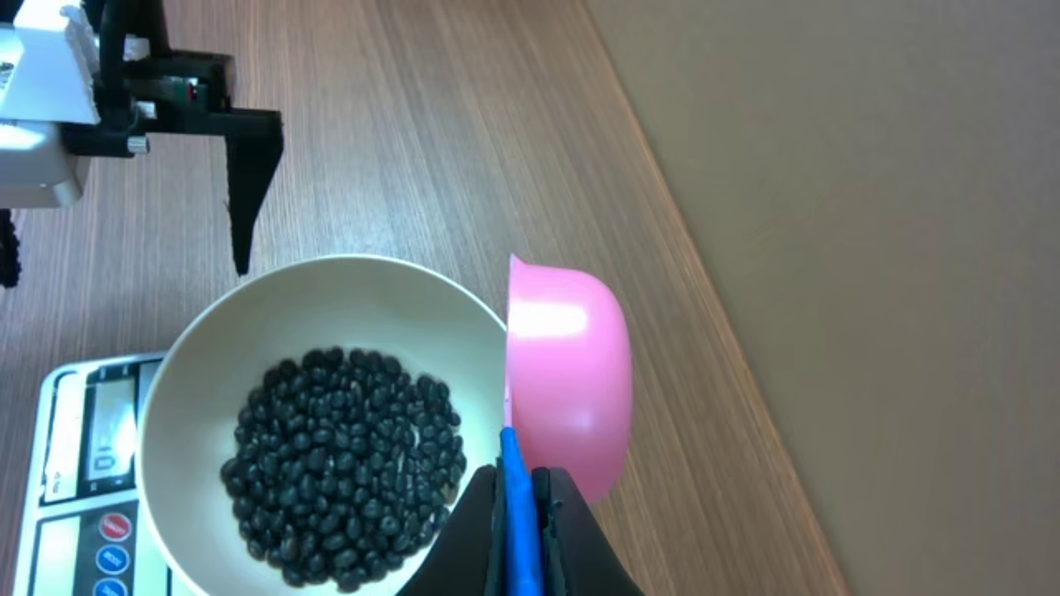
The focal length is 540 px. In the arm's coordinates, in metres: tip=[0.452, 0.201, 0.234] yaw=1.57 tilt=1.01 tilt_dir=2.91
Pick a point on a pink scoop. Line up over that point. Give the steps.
Pink scoop: at (568, 389)
Spot straight below the gripper: (523, 494)
Offset right in the picture ≈ 0.017 m
Offset up in the picture ≈ 0.028 m
Picture right, in the arm's axes = (cos(yaw), sin(yaw)) = (cos(1.57), sin(1.57)) = (0.001, 1.000)
Picture up, in the arm's axes = (-sin(yaw), cos(yaw)) = (-1.000, 0.001)
Move = offset right · picture right + offset up · picture up = 0.017 · (0.001, 1.000) + 0.028 · (-1.000, 0.001) = (-0.028, 0.017) m
Target = tip + move = (0.452, 0.201) + (-0.028, 0.017) = (0.424, 0.218) m
Distance to move = √((-0.028)² + 0.017²) = 0.033 m
Lined up already (within 0.02 m)? 0.033 ≥ 0.02, so no
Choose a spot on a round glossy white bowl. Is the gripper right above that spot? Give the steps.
Round glossy white bowl: at (373, 303)
Spot straight below the gripper: (523, 494)
Offset right in the picture ≈ -0.024 m
Offset up in the picture ≈ 0.128 m
Picture right, in the arm's axes = (cos(yaw), sin(yaw)) = (cos(1.57), sin(1.57)) = (0.001, 1.000)
Picture up, in the arm's axes = (-sin(yaw), cos(yaw)) = (-1.000, 0.001)
Move = offset right · picture right + offset up · picture up = -0.024 · (0.001, 1.000) + 0.128 · (-1.000, 0.001) = (-0.128, -0.024) m
Target = tip + move = (0.452, 0.201) + (-0.128, -0.024) = (0.324, 0.177) m
Distance to move = √((-0.128)² + (-0.024)²) = 0.130 m
Lined up (within 0.02 m)? 0.130 ≥ 0.02, so no
